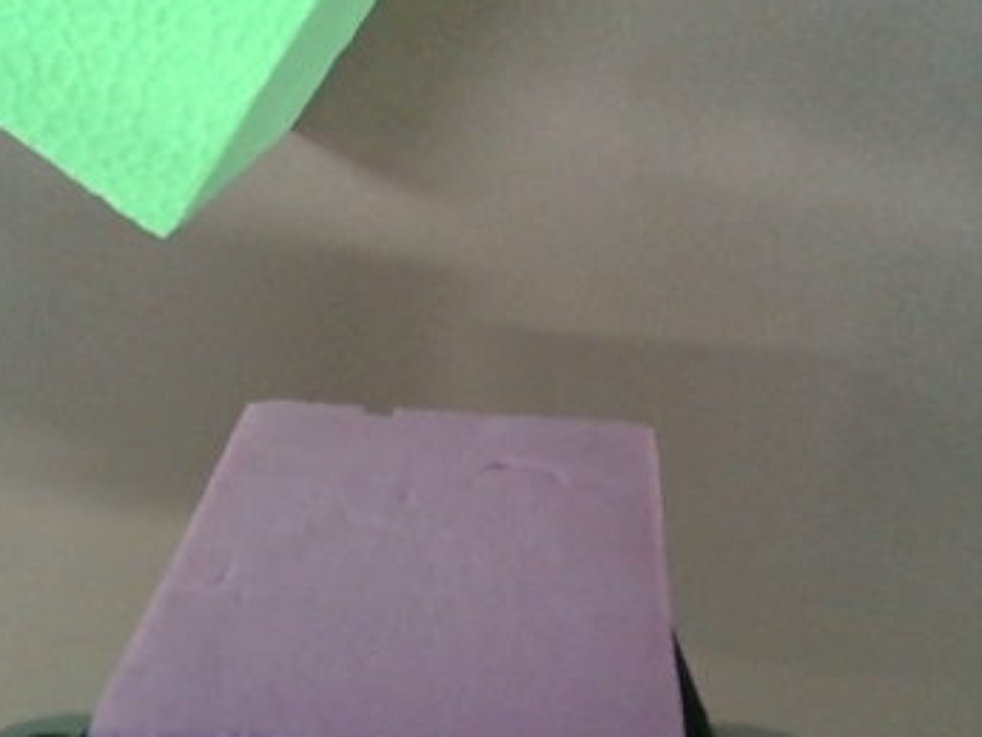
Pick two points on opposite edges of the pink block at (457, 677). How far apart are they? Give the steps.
Physical size ~ 5.9 cm
Opposite edges: (115, 677), (676, 677)
Apparent size = 676 - 115 = 561 px
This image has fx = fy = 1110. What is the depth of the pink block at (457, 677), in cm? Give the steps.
Depth = focal length * physical size / apparent size = 1110 * 5.9 / 561 = 11.7 cm
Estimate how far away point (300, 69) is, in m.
0.17
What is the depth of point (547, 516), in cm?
14.3
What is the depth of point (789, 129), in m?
0.20
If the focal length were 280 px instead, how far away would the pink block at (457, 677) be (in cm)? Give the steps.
Depth = focal length * physical size / apparent size = 280 * 5.9 / 561 = 2.9 cm
